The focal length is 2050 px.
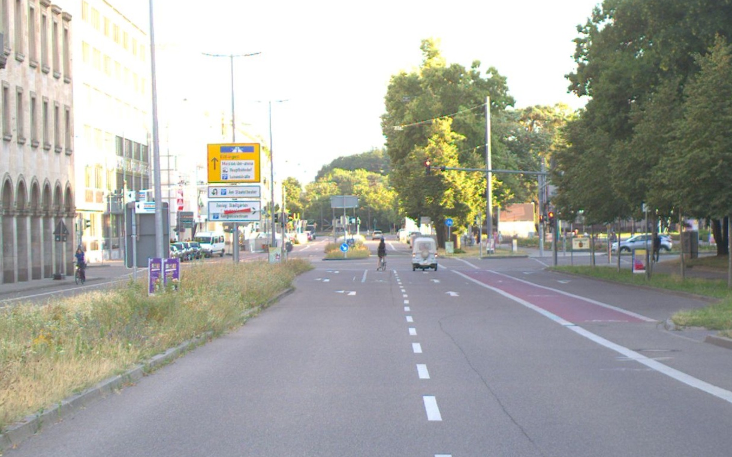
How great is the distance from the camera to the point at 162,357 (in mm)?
24619

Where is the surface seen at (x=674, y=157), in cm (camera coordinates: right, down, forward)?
(1070, -243, 7137)

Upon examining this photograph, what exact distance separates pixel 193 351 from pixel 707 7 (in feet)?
158

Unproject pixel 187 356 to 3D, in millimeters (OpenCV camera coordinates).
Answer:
(-2321, 1645, 26620)

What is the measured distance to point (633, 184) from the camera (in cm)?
7895

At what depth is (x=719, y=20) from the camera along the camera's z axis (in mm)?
72833

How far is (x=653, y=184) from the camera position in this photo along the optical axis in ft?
263

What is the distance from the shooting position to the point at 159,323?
27.7 meters

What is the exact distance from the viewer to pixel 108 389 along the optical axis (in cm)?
2000

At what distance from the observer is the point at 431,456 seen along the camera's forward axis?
15.2 m

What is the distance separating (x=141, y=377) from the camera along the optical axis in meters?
22.1

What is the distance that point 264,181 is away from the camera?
76243mm

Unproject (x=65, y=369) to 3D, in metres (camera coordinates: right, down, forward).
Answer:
(-3.07, 1.43, 20.88)
